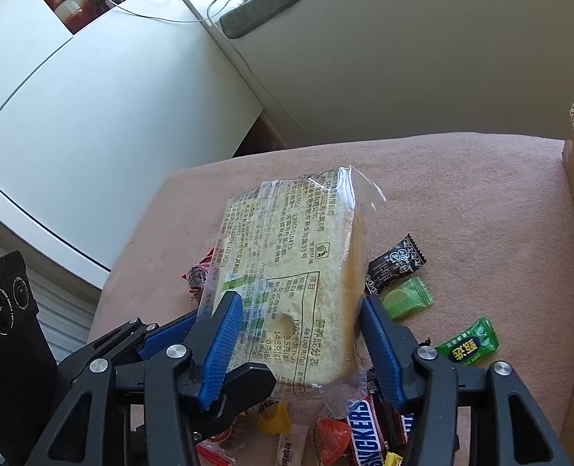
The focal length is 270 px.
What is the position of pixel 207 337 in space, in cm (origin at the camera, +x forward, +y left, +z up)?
(8.6, 2.8, -3.6)

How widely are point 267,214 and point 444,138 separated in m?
0.208

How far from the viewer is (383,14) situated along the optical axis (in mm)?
400

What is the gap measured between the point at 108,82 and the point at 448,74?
726mm

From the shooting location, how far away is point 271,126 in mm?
833

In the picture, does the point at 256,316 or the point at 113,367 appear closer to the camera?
the point at 113,367

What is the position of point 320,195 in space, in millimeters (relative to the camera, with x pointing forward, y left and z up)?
(124, -15, 18)

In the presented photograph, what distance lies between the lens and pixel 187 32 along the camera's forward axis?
1.714ft

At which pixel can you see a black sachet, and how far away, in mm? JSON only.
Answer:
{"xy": [397, 261], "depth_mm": 187}

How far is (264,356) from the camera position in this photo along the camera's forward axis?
0.107m

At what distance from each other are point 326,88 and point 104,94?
53.2 centimetres

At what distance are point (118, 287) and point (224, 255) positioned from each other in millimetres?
371

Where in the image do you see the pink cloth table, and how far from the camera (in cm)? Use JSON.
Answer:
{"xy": [474, 199], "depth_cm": 18.2}

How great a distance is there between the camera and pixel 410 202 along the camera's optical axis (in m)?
0.216

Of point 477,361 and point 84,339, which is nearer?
point 477,361

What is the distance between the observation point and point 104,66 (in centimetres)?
38.2

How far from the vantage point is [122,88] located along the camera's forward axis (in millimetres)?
431

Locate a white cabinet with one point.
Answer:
(54, 107)

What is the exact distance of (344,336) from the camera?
3.84 inches

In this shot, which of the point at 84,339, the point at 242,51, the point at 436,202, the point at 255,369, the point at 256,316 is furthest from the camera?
the point at 242,51
